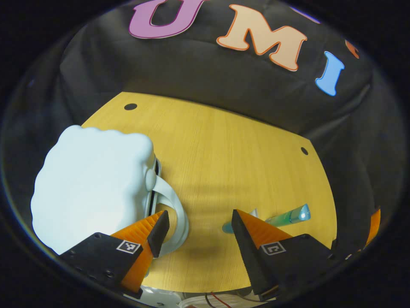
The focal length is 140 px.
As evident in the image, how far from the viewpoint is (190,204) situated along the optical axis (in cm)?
30.0

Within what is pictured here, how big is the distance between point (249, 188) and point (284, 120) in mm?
454

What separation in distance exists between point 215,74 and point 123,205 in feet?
1.877

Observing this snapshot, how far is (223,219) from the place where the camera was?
0.285 meters

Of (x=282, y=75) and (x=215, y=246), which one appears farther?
(x=282, y=75)

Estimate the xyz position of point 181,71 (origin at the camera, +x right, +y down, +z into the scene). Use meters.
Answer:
(-0.095, -0.390, 0.469)

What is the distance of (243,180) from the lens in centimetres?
37.7

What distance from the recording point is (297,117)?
53.3cm

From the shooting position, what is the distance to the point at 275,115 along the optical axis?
0.581 meters

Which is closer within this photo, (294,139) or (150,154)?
(150,154)

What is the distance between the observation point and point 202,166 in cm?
38.1

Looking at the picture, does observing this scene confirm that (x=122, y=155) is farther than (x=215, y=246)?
No

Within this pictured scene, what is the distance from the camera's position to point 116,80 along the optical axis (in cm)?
49.4

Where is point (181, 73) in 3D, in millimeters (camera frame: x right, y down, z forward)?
(-100, -385, 477)

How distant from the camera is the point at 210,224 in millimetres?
273

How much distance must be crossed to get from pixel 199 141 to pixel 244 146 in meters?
0.163

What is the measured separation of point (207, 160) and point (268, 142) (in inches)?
11.90
